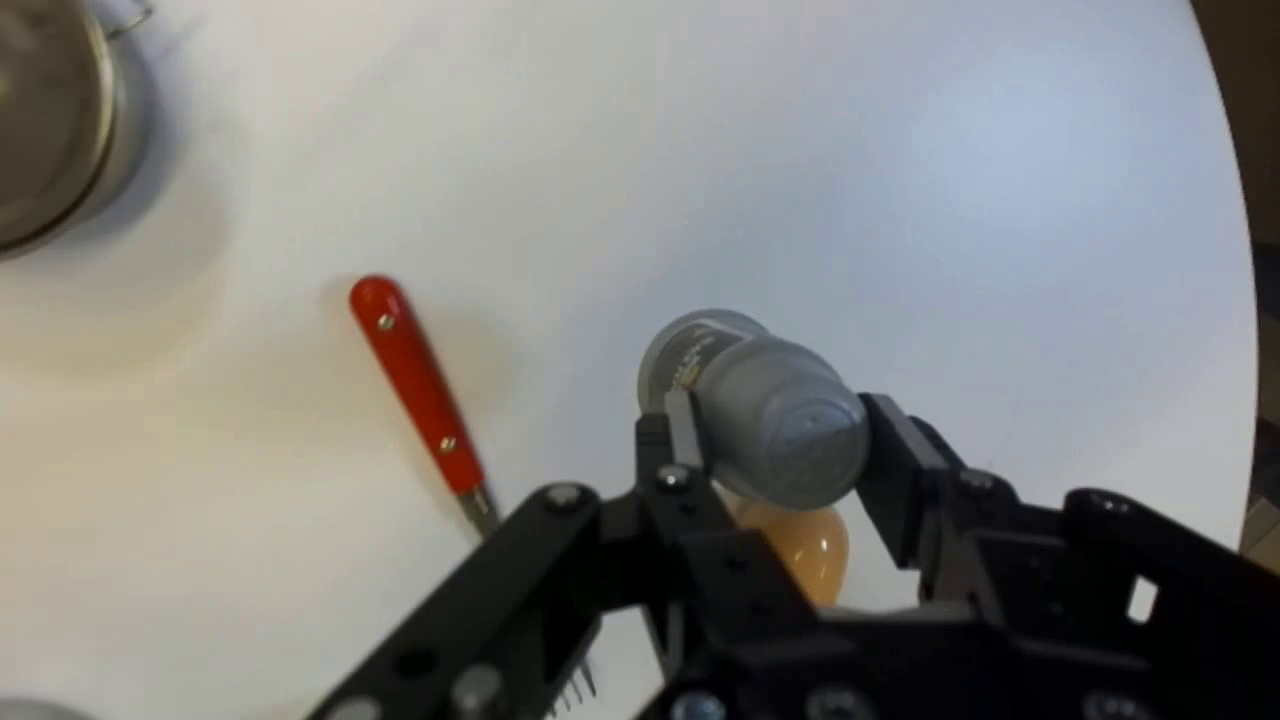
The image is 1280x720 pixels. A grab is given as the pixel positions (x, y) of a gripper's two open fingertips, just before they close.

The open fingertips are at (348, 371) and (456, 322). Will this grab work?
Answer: Yes

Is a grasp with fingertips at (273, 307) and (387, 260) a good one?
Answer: No

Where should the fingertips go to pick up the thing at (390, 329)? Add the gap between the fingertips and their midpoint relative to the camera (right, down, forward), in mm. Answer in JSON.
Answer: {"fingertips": [[369, 415], [475, 362]], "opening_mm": 43, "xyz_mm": [-81, 9, 268]}

